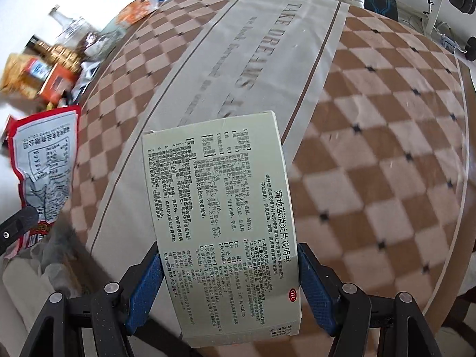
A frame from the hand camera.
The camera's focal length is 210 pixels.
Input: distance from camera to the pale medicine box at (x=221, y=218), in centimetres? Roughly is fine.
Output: That's 10 cm.
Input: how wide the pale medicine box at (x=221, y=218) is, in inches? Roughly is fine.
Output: 3 in or so.
